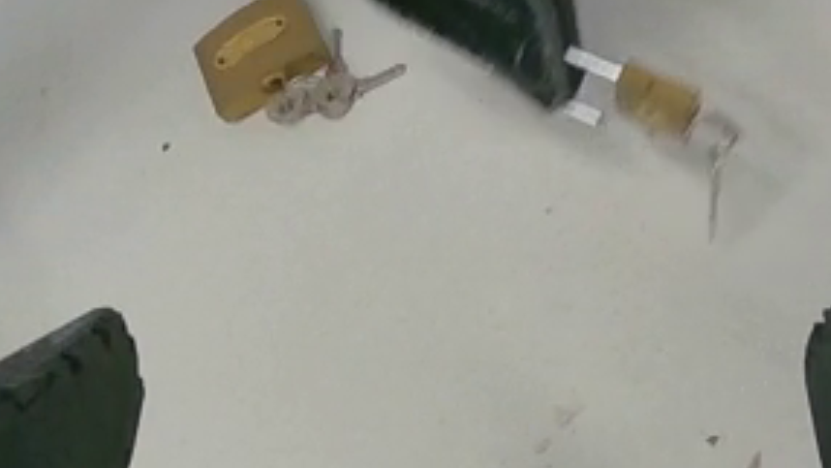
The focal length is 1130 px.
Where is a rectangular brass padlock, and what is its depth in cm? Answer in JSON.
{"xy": [271, 45], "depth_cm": 51.0}
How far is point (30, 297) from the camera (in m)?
0.525
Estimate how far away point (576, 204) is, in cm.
43.8
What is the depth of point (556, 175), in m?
0.447
